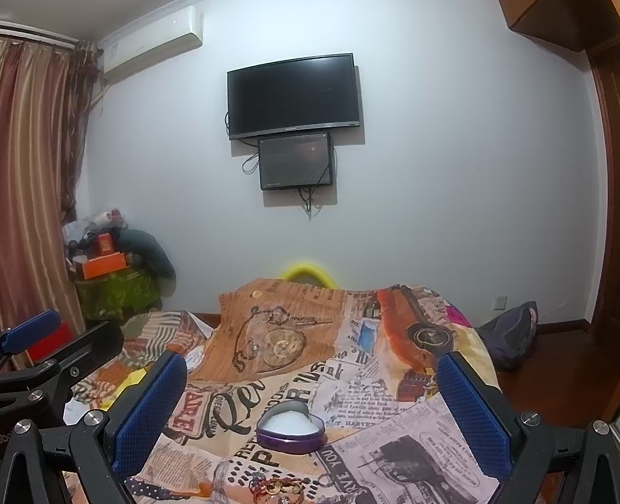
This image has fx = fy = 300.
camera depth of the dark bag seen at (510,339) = 1.24 m
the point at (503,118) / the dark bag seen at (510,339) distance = 1.23 m
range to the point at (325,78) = 1.39 m
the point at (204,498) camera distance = 0.24 m
